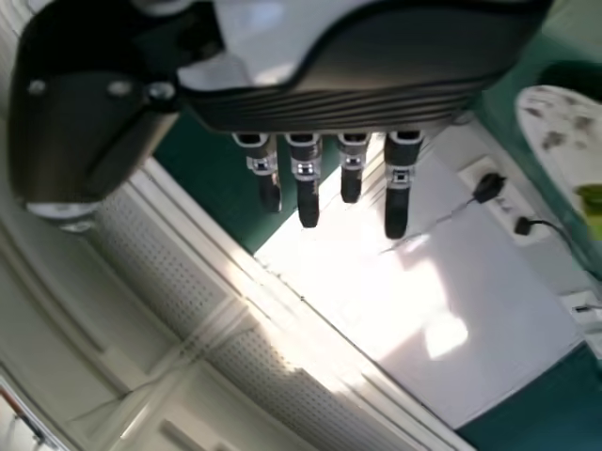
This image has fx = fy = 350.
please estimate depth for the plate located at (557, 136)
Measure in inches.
12.3

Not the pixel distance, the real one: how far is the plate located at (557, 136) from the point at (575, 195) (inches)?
4.2

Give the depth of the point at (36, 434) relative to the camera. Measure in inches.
18.7

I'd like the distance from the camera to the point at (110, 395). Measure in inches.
25.2

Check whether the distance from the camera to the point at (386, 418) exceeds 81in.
No

